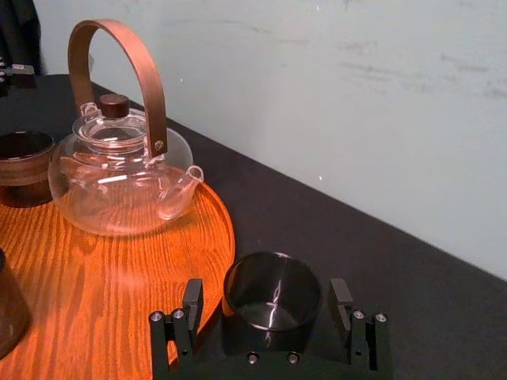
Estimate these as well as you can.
What is the distance between the camera and the tray?
[A] 13.0 cm
[B] 25.8 cm
[B]
What's your best estimate of how long the teapot near <123, 177> is?
[A] 11.5 cm
[B] 18.6 cm
[B]
I'd like the distance from the camera to the teapot near <123, 177>.
[A] 19.2 cm
[B] 40.4 cm
[C] 27.9 cm
[C]
Measure the teapot near <123, 177> to the tray near <92, 288>, straight line.
[A] 9.8 cm
[B] 4.4 cm
[C] 6.5 cm
[A]
